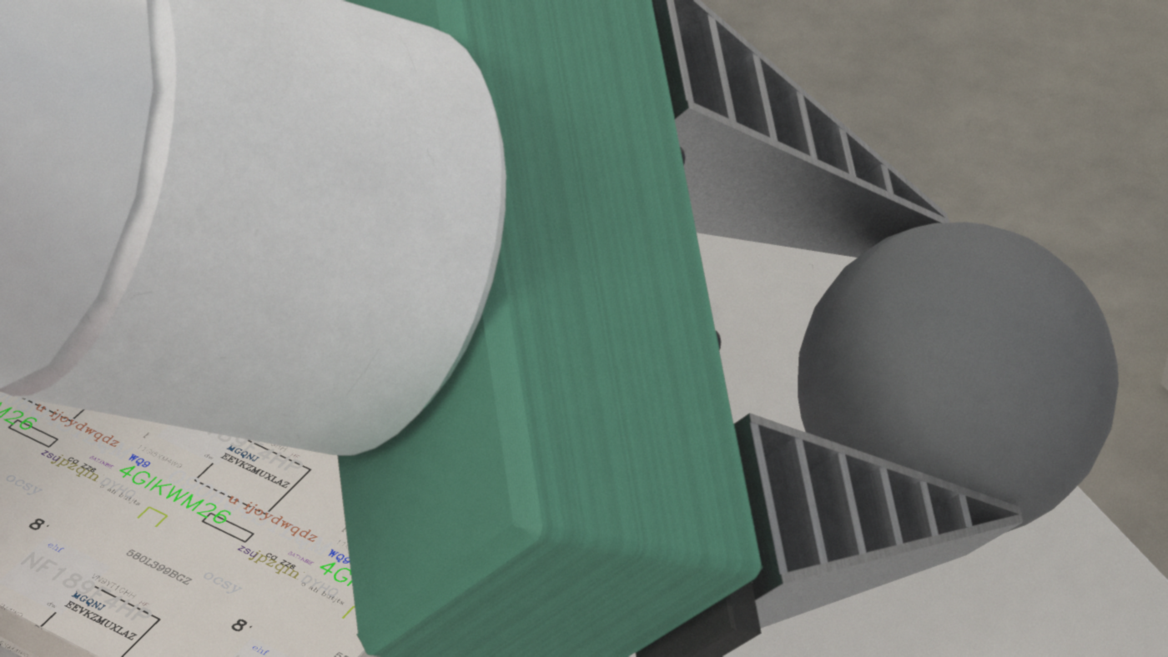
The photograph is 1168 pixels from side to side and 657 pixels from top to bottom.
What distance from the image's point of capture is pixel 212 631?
2.409ft

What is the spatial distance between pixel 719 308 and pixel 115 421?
0.664ft

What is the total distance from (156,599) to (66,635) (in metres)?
0.027

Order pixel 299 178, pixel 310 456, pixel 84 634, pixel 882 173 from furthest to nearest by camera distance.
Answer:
pixel 310 456, pixel 84 634, pixel 882 173, pixel 299 178

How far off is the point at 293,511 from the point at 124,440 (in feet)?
0.192

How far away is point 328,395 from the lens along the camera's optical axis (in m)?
0.379

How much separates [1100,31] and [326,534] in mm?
1950

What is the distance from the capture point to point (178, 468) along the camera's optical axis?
782mm

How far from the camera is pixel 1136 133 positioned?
2.471m

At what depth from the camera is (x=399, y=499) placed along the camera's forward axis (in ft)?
1.289

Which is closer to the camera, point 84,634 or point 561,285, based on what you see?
point 561,285

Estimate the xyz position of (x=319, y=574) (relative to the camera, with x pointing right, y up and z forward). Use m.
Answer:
(-0.074, -0.069, 0.752)

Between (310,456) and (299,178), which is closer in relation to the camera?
(299,178)

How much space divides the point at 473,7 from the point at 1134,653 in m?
0.421

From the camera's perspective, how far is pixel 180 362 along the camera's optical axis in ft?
1.194

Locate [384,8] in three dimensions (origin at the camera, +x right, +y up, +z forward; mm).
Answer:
(-31, 50, 423)

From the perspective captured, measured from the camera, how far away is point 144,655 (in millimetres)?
727

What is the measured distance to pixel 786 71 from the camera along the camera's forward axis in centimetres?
252.4

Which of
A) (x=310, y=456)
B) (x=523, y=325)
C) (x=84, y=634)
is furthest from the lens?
(x=310, y=456)

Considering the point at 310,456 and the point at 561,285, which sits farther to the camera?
the point at 310,456

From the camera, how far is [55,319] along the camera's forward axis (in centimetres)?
35.3

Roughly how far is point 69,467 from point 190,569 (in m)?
0.056

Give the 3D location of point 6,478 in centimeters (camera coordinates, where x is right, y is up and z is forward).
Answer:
(-16.7, -4.3, 77.6)
